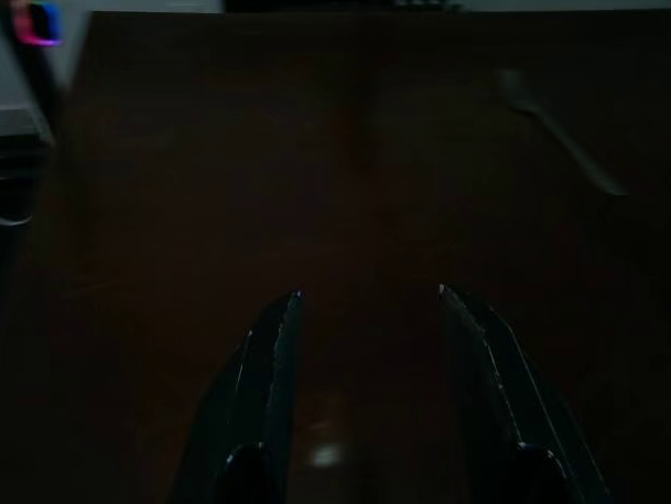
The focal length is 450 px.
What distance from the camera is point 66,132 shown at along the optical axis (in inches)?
12.48

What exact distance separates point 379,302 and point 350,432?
6.8cm

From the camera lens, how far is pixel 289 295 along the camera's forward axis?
0.10 metres

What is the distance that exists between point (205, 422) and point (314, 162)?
0.25 m

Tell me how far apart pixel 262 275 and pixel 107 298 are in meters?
0.08

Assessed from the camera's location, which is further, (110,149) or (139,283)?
(110,149)

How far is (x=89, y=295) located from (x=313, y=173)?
151 millimetres

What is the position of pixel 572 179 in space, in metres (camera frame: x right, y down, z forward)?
(0.165, -0.051, 0.311)

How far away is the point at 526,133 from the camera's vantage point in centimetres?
34.9

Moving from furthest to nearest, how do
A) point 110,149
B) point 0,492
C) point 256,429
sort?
point 110,149 > point 0,492 > point 256,429

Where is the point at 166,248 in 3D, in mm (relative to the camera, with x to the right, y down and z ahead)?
(-93, -2, 249)

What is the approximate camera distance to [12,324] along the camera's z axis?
21.4cm

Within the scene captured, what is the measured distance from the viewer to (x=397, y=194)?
29.0 centimetres

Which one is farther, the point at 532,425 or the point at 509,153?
the point at 509,153

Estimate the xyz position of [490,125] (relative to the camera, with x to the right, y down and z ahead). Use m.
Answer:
(0.124, -0.101, 0.356)

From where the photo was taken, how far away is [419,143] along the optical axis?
1.088 feet

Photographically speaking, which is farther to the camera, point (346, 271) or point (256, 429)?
point (346, 271)

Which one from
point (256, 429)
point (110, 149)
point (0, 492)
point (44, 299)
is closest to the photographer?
point (256, 429)

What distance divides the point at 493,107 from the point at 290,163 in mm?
188

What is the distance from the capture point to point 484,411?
7.9 cm

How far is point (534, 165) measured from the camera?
31.9 cm

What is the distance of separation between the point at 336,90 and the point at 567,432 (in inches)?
14.01

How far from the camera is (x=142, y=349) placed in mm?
210
